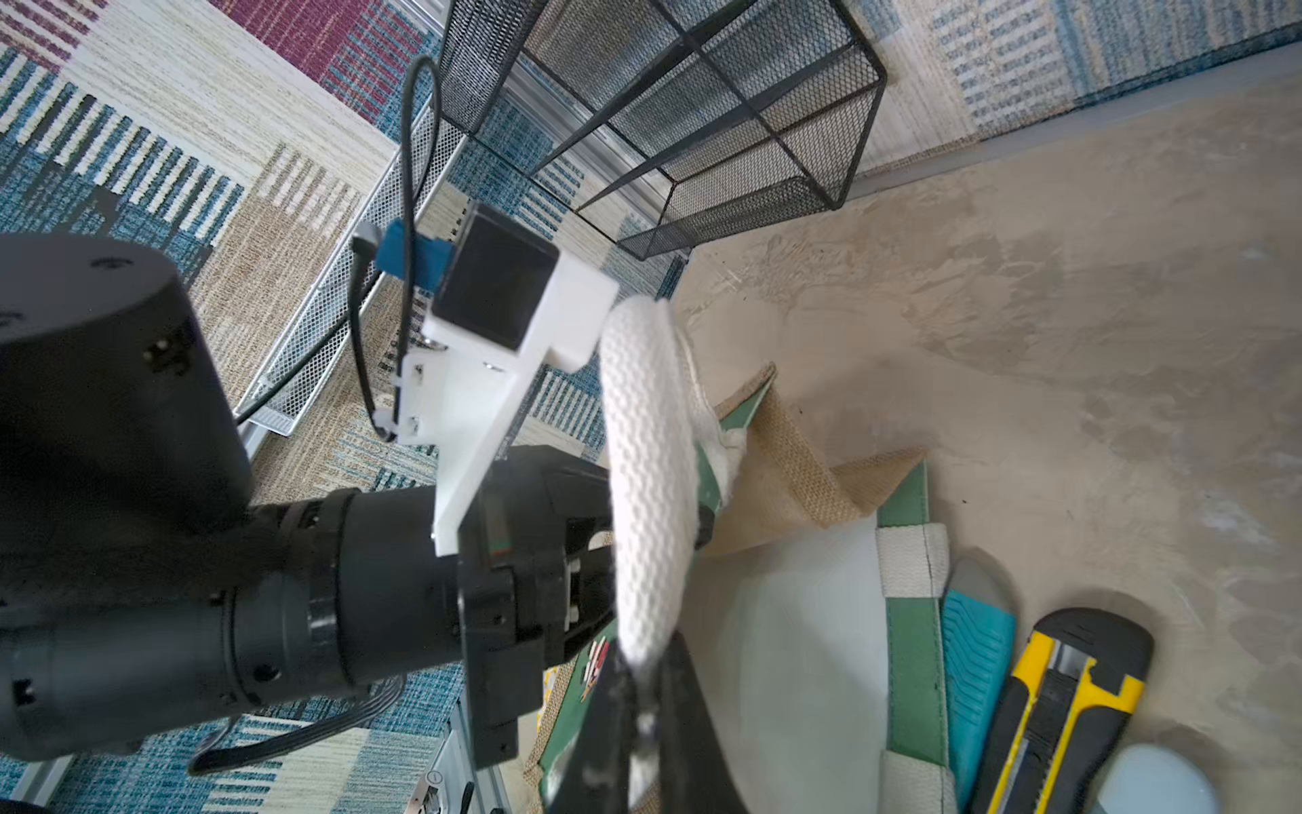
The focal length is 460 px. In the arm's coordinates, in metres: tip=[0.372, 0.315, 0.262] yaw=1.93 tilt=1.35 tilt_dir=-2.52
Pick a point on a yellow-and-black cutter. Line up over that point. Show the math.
Yellow-and-black cutter: pixel (1073, 688)
Going straight down, the gripper lands at: (1033, 782)
Gap right in the image ≈ 0.031 m
Gap up in the image ≈ 0.029 m
Image right, in the arm's axes = (cos(yaw), sin(yaw)) = (cos(1.93), sin(1.93)) = (-0.352, 0.936)
Image up, in the arm's axes = (-sin(yaw), cos(yaw)) = (-0.936, -0.352)
Move = gap right · image right + gap up · image up = 0.031 · (-0.352, 0.936) + 0.029 · (-0.936, -0.352) = (-0.038, 0.019) m
Goal = tip + move = (0.372, 0.315) + (-0.038, 0.019) = (0.334, 0.334) m
Length of the move = √((-0.038)² + 0.019²) = 0.042 m
Lined up before the move (within 0.02 m)? 0.042 ≥ 0.02, so no
